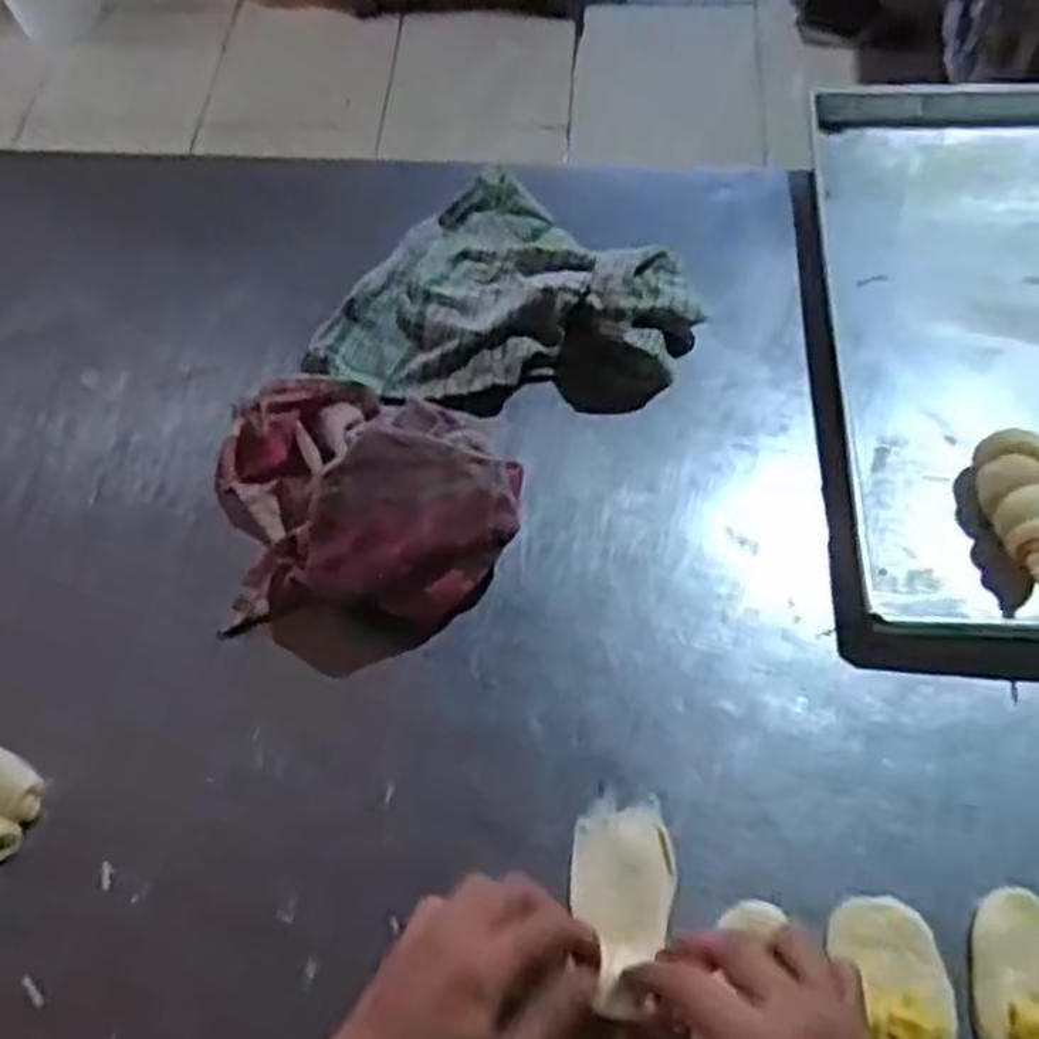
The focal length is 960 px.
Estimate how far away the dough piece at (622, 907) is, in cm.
48.5
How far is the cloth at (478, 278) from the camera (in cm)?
66.1
